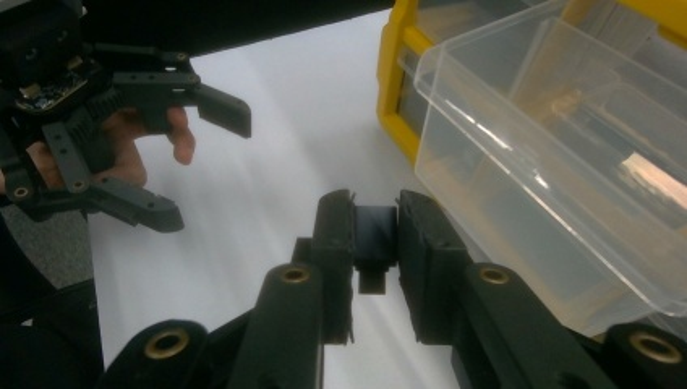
more remote of pixel (402, 135) and pixel (123, 65): pixel (402, 135)
pixel (462, 85) camera distance: 127 mm
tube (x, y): no tube in this image
